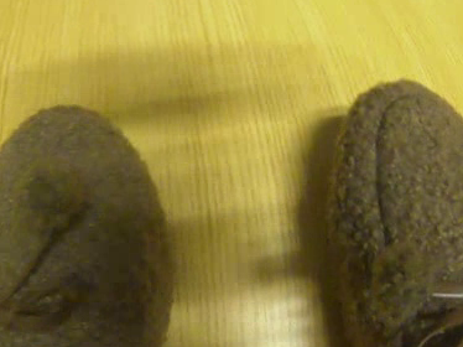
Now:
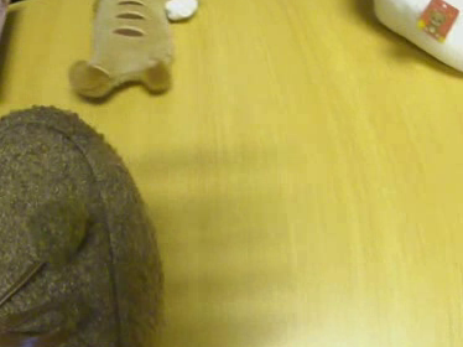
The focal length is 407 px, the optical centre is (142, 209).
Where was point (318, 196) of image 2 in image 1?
[365, 49]
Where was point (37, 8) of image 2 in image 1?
out of view
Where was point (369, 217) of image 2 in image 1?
[443, 83]
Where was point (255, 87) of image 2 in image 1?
out of view
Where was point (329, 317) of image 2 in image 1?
hidden
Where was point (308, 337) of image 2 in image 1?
hidden
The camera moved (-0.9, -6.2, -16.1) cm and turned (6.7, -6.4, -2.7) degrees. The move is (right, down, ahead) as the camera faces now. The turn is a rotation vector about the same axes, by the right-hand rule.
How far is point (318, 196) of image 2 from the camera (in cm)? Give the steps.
In image 1: (365, 49)
Lens distortion: too large to triangulate
Depth ~ 34.4 cm
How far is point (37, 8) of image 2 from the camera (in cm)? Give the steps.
In image 1: out of view, so can't triangulate
Depth ~ 61.5 cm
